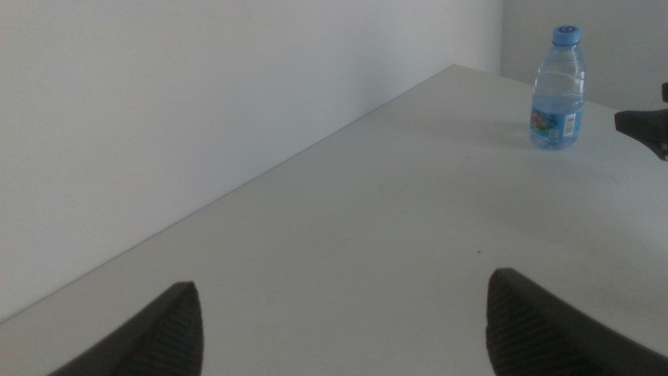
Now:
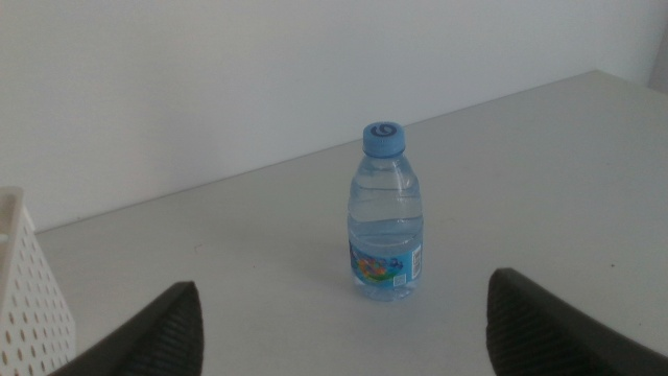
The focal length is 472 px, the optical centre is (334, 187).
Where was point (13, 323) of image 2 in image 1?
out of view
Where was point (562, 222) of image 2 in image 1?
[438, 221]
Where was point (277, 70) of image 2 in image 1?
[166, 137]
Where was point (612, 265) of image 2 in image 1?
[480, 252]
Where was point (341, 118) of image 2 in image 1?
[239, 162]
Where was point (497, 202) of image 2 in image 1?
[386, 213]
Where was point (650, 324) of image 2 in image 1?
hidden
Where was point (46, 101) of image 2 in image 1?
out of view
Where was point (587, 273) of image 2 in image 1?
[461, 263]
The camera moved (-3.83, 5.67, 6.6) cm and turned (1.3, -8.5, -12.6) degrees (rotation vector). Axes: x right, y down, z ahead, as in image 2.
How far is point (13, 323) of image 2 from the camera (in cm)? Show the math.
Match in image 1: out of view, so can't triangulate
Depth ≈ 28.8 cm
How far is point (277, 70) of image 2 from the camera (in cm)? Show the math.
Match in image 1: (166, 137)
Lens distortion: small
With the camera's turn undone = (166, 137) rotated by (-1.3, 8.5, 12.6) degrees = (254, 123)
Shift in y = 123 − 70 = 53 px
Pixels from centre = 123 − 187 = -64 px
Depth = (focal length × move down − pixels from centre × move ahead) ÷ shift = (472 × 5.67 − (-64) × 6.6) ÷ 53 = (2676.24 − (-422.4)) ÷ 53 = 3098.64 ÷ 53 = 58.5 cm
